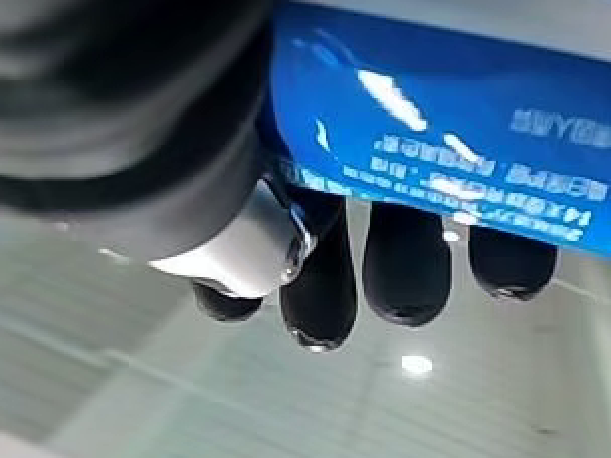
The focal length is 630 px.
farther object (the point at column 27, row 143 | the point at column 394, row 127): point at column 394, row 127
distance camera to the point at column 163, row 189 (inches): 3
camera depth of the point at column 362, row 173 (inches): 4
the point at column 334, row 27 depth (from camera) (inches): 3
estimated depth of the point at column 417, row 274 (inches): 5
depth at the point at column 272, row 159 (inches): 4
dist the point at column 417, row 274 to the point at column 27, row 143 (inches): 4
